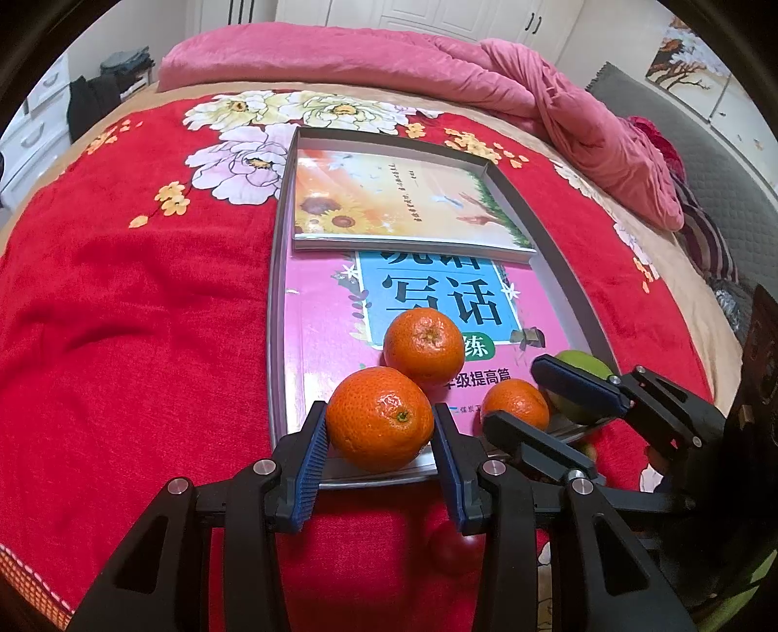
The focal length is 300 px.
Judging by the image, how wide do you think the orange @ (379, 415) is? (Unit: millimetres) 36 mm wide.
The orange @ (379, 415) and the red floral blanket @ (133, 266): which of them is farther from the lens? That's the red floral blanket.
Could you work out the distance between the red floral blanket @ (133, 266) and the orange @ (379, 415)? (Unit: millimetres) Looks like 192 mm.
